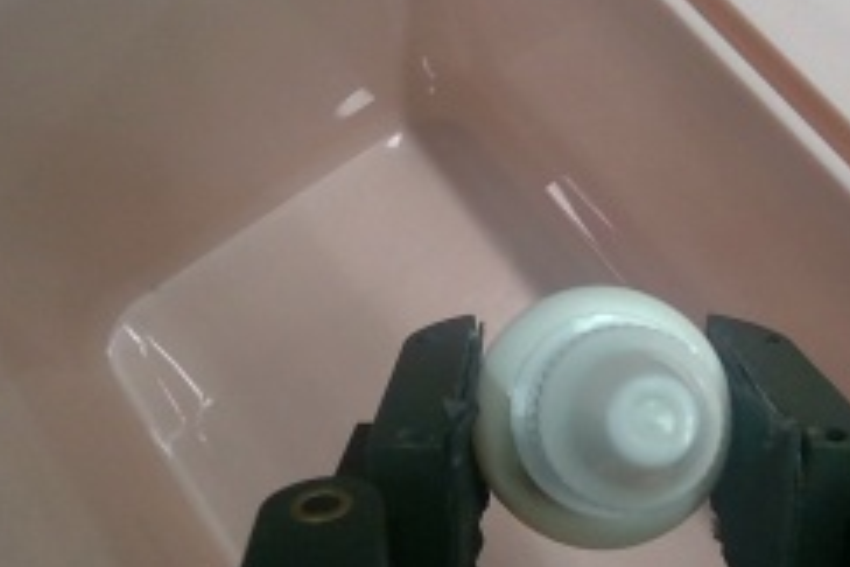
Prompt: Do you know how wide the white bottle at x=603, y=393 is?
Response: Around 2.9 centimetres.

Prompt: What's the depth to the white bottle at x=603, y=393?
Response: Around 8.1 centimetres.

